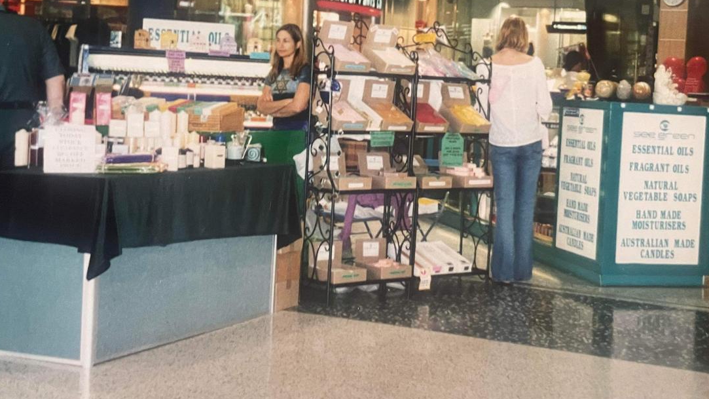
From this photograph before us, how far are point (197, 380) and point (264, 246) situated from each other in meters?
1.35

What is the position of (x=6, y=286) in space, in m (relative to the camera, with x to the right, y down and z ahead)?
(-1.57, 0.39, 4.51)

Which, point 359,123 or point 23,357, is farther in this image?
point 359,123

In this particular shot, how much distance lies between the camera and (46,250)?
14.5ft

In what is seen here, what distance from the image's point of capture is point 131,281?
4.61 m

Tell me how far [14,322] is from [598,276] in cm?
391

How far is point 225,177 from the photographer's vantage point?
16.5ft

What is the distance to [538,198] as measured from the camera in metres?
7.70

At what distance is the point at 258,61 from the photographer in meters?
8.56

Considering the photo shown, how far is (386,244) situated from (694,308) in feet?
6.46

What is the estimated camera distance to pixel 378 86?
20.2 feet

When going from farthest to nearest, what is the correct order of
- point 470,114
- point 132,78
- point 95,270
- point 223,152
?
1. point 132,78
2. point 470,114
3. point 223,152
4. point 95,270

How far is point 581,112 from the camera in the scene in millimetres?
6954

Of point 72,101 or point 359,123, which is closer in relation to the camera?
point 72,101

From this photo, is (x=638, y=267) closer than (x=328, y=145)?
No

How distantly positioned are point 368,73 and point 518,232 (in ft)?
5.38

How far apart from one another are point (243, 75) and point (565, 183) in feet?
9.74

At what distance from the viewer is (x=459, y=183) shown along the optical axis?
20.8 feet

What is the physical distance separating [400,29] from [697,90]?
734 centimetres

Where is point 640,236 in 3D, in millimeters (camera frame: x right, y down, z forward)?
(1944, 249, 6731)

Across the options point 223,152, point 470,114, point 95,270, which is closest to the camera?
point 95,270

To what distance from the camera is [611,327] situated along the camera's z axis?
5.58 m

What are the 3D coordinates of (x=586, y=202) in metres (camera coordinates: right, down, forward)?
(1.61, 0.02, 6.87)
